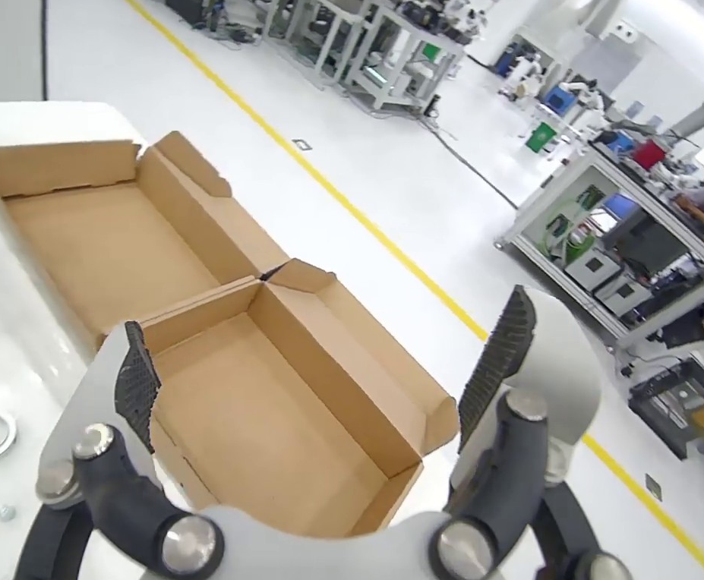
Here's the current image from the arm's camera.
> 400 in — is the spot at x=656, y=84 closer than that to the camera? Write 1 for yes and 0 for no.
1
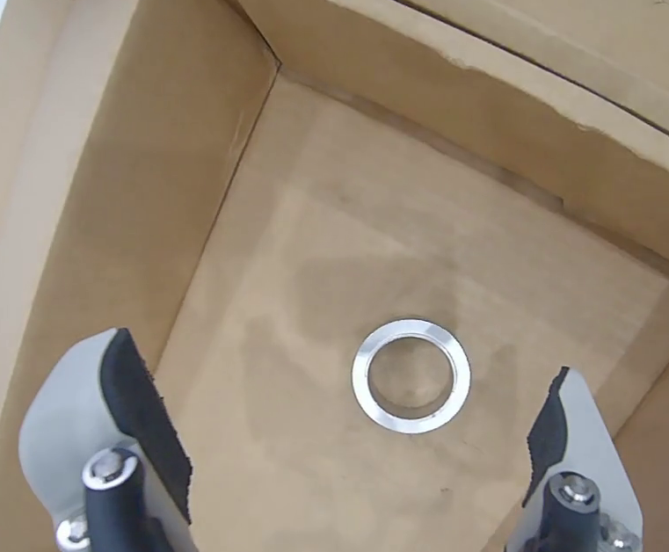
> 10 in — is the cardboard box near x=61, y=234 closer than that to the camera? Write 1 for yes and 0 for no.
1
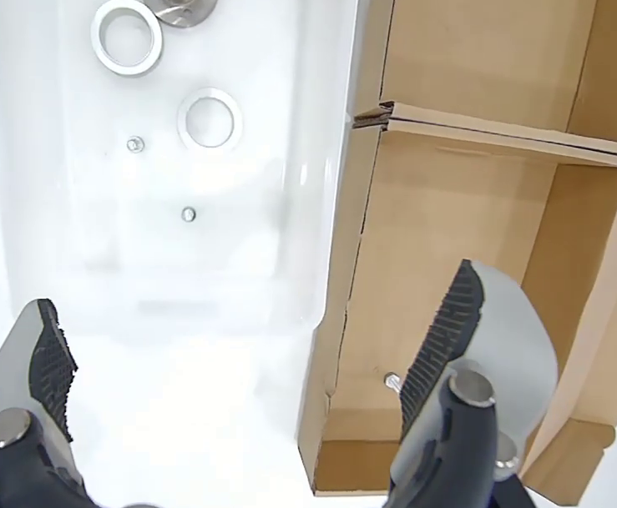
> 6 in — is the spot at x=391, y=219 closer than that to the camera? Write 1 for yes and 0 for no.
0
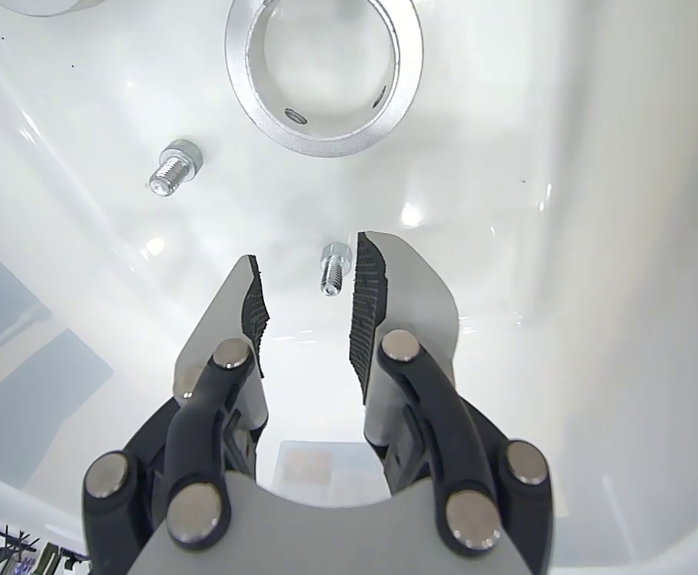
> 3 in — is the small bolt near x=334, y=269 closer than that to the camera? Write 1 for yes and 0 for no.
0
